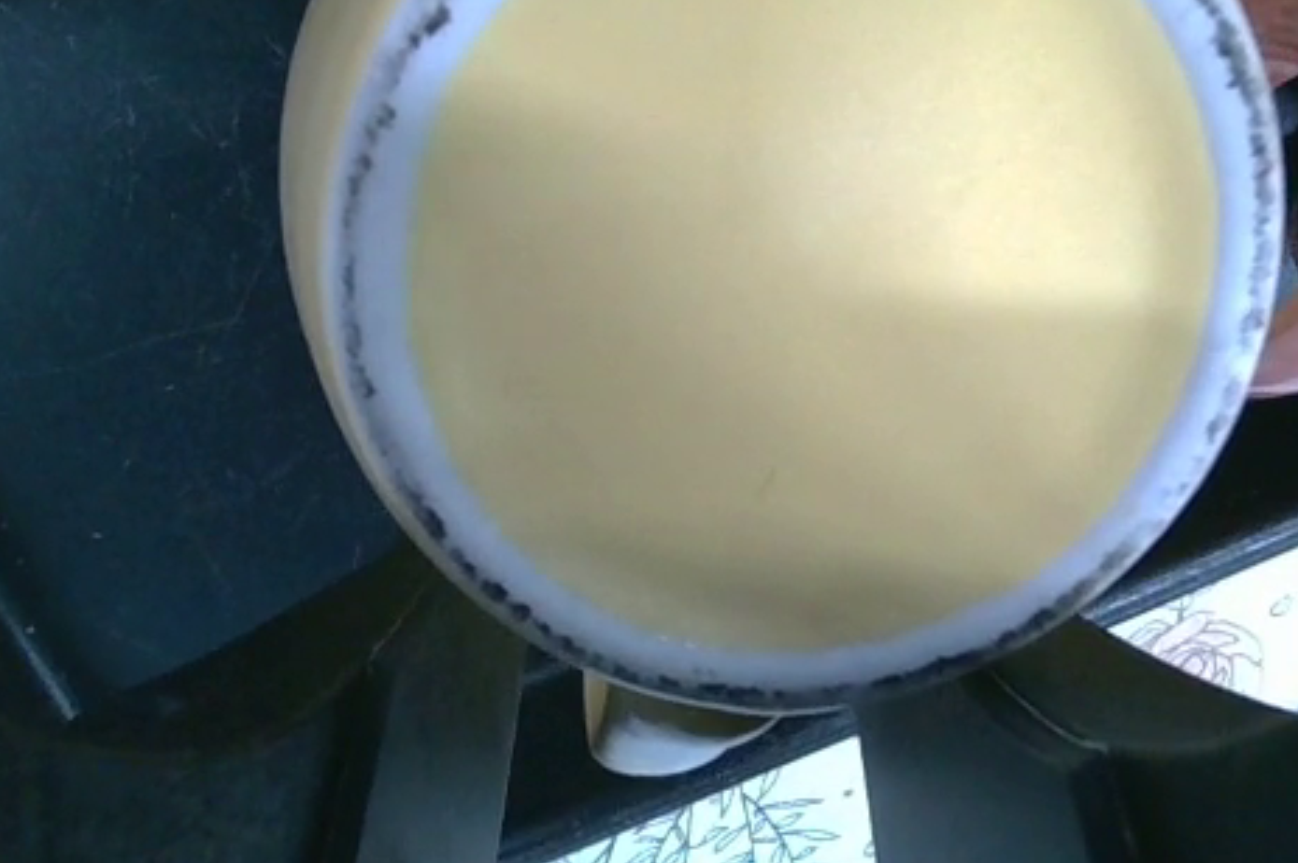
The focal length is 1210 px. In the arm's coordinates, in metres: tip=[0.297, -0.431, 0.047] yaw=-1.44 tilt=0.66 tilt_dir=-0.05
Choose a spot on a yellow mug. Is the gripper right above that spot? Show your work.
Yellow mug: pixel (803, 228)
Spot straight below the gripper: (665, 405)
Error right in the image ≈ -0.003 m
Error up in the image ≈ 0.041 m
Image right, in the arm's axes = (cos(yaw), sin(yaw)) = (cos(-1.44), sin(-1.44)) = (0.130, -0.991)
Image up, in the arm's axes = (-sin(yaw), cos(yaw)) = (0.991, 0.130)
Move = error right × image right + error up × image up = -0.003 × (0.130, -0.991) + 0.041 × (0.991, 0.130) = (0.040, 0.008) m
New position = tip + move = (0.297, -0.431) + (0.040, 0.008) = (0.337, -0.423) m
Length of the move = √(0.040² + 0.008²) = 0.041 m
Lined up (within 0.02 m)? 0.041 ≥ 0.02, so no
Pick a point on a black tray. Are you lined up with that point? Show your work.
Black tray: pixel (21, 365)
Spot straight below the gripper: (665, 405)
Error right in the image ≈ -0.089 m
Error up in the image ≈ 0.009 m
Image right, in the arm's axes = (cos(yaw), sin(yaw)) = (cos(-1.44), sin(-1.44)) = (0.130, -0.991)
Image up, in the arm's axes = (-sin(yaw), cos(yaw)) = (0.991, 0.130)
Move = error right × image right + error up × image up = -0.089 × (0.130, -0.991) + 0.009 × (0.991, 0.130) = (-0.003, 0.089) m
New position = tip + move = (0.297, -0.431) + (-0.003, 0.089) = (0.294, -0.342) m
Length of the move = √((-0.003)² + 0.089²) = 0.089 m
Lined up (within 0.02 m)? 0.089 ≥ 0.02, so no
